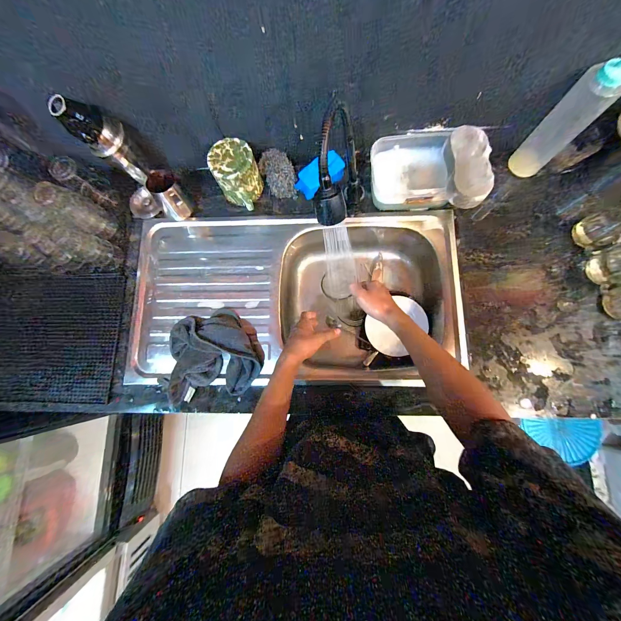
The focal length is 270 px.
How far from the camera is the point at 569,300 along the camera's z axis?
583 millimetres

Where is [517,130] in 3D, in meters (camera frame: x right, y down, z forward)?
(0.440, -0.383, 0.571)

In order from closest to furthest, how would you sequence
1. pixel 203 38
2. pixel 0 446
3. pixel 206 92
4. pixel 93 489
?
pixel 203 38 → pixel 206 92 → pixel 0 446 → pixel 93 489

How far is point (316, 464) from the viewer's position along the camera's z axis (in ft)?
1.524

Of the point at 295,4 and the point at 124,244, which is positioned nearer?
the point at 295,4

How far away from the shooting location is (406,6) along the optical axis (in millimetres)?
473

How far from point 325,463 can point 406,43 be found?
0.785m

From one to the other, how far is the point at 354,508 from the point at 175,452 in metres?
1.251

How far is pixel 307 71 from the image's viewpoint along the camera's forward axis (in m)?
0.546

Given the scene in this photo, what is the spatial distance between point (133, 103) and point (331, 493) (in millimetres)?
838

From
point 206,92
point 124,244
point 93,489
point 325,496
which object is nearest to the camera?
point 325,496

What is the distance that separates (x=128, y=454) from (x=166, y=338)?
35.96 inches

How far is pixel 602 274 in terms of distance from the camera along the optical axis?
1.859 feet

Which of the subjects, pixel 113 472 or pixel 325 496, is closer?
pixel 325 496

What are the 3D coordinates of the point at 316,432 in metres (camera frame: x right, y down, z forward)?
(0.010, 0.224, 0.491)

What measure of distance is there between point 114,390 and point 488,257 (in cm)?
89.1

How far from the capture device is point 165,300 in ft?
2.075

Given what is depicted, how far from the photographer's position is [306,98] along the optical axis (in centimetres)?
57.5

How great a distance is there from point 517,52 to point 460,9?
123 millimetres

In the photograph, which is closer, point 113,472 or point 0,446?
point 0,446

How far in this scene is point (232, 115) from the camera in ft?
1.986

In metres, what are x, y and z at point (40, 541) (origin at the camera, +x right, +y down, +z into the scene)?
(-0.887, 0.760, 0.882)

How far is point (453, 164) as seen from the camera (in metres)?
0.525
